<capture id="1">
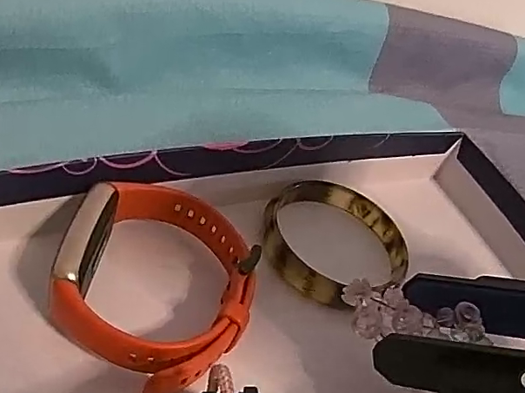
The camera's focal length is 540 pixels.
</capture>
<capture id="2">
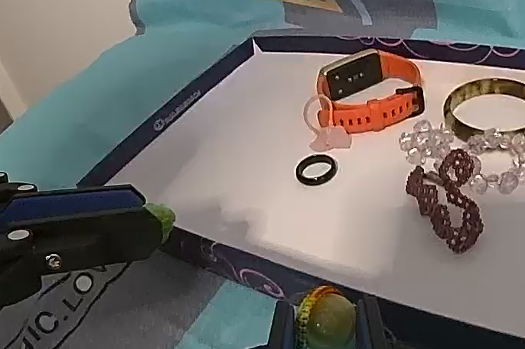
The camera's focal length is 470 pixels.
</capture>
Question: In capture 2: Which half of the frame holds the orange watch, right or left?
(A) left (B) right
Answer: (B)

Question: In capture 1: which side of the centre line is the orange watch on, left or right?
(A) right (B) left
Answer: (B)

